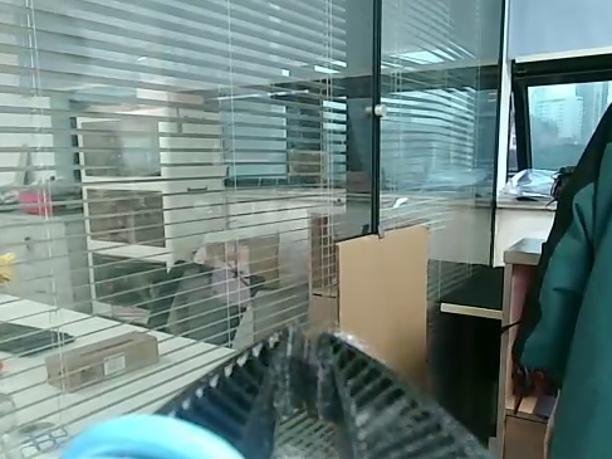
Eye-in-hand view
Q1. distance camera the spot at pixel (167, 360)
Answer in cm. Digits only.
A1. 92

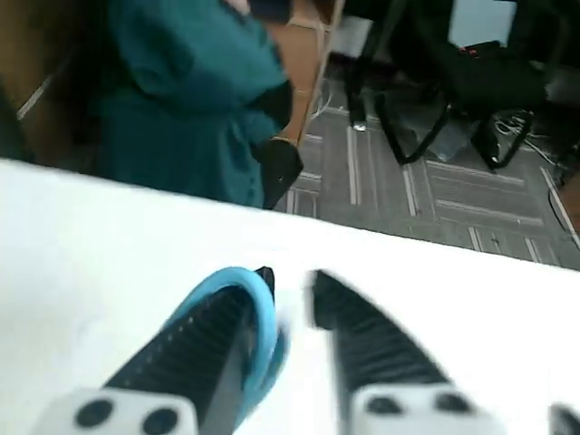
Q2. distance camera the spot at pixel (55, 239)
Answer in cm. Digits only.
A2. 42

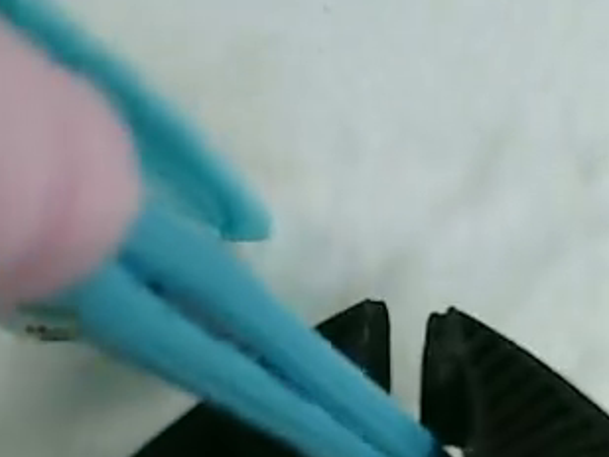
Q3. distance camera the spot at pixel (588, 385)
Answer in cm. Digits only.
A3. 16

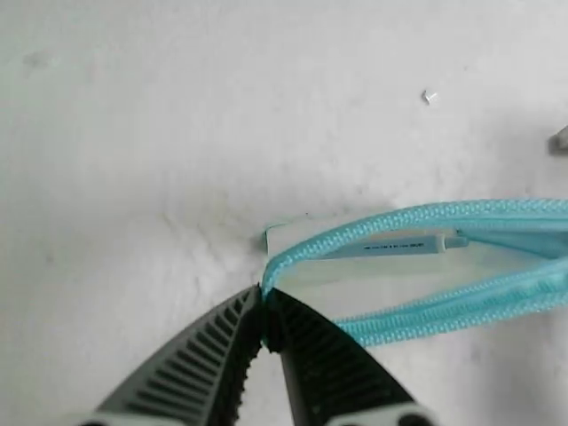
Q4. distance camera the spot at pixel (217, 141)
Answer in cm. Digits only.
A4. 31

